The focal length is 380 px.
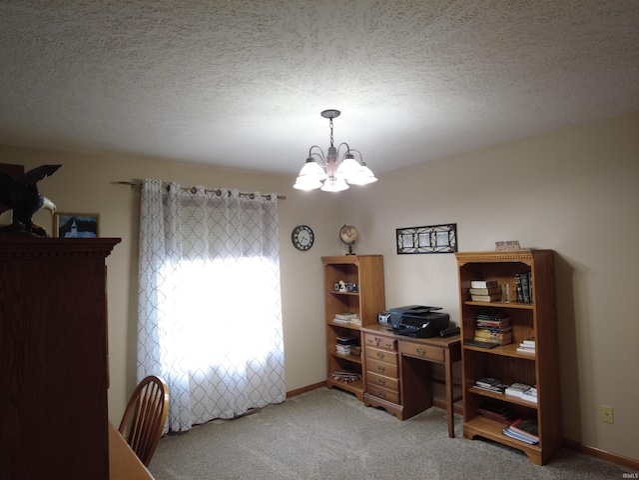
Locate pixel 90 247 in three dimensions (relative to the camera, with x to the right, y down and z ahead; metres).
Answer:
(-0.59, 0.02, 0.97)

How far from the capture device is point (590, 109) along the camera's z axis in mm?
2463

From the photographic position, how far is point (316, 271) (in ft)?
14.4

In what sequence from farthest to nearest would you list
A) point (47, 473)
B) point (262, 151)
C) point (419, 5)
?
point (262, 151), point (419, 5), point (47, 473)

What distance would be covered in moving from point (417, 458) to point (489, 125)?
8.12 ft

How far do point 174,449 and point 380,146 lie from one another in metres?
2.97

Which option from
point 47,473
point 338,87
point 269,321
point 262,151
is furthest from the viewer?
point 269,321

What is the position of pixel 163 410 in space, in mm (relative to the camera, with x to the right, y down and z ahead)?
(-719, 784, 1739)

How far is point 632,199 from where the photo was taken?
2564 millimetres

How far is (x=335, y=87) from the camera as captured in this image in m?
2.01

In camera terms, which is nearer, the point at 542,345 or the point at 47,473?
the point at 47,473

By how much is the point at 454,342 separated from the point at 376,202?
177cm

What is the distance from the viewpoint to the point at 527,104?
7.71ft

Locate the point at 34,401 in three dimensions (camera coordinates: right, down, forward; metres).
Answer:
(-0.69, 0.39, 0.92)

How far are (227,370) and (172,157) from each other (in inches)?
80.0

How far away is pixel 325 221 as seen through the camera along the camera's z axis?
178 inches

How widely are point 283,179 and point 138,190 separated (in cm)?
150

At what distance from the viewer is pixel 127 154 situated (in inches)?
125

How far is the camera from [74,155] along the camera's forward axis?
304 cm

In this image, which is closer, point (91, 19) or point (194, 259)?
point (91, 19)

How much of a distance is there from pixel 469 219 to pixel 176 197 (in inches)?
105

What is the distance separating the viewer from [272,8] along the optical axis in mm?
1371
